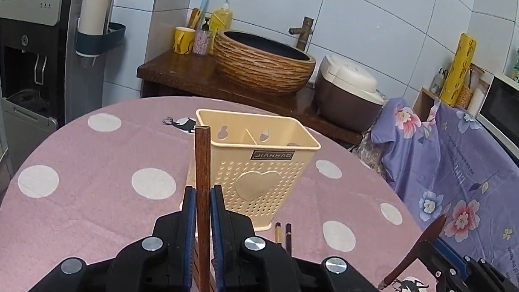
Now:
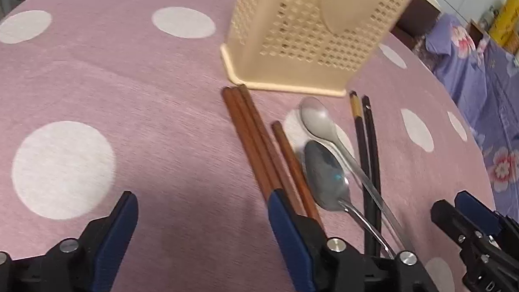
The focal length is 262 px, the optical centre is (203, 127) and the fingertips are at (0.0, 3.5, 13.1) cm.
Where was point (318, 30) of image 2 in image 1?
[238, 201]
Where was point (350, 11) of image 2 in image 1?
[259, 187]
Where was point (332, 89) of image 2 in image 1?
[259, 226]
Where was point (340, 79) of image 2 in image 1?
[263, 219]
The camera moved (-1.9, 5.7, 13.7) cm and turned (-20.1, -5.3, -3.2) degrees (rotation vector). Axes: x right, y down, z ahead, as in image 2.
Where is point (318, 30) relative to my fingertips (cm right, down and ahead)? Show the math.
Same point in image 1: (238, 201)
Lens distortion: too large to triangulate
Estimated depth: about 17.8 cm
Right of the camera: about 8.9 cm
Down from the camera: about -7.4 cm
From the fingertips = (right, down, depth) - fingertips = (8.9, -7.4, 17.8) - (0.0, 3.5, 13.1) = (8.9, -10.9, 4.7) cm
Between the fingers? no
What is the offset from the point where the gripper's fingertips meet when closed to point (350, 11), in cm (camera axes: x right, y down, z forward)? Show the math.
Same point in image 1: (259, 187)
Lens distortion: too large to triangulate
Estimated depth: about 16.2 cm
Right of the camera: about 11.2 cm
Down from the camera: about -8.8 cm
From the fingertips = (right, down, depth) - fingertips = (11.2, -8.8, 16.2) - (0.0, 3.5, 13.1) = (11.2, -12.3, 3.1) cm
Between the fingers? no
